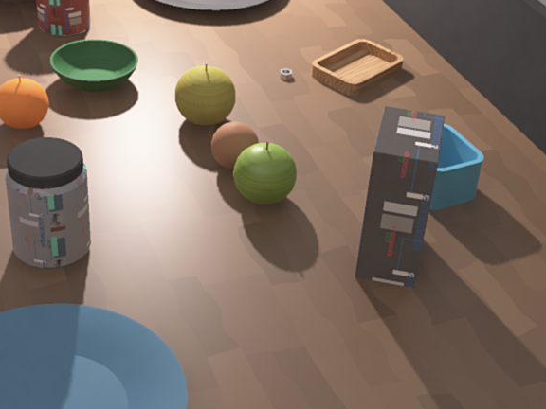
Can you tell how far the point at (335, 323) is from the camera? Measure in inches.
Answer: Depth: 39.5 inches.
please estimate depth for the ball at (231, 143)
Measure in inches.
Answer: About 46.0 inches from the camera.
I want to know how far the box at (399, 195) is from the camera. Measure in inches.
Answer: I'd estimate 38.9 inches.
How far do you reckon the ball at (231, 143) is from the bowl at (94, 63)? Measure in inches.
Answer: Just about 12.2 inches.
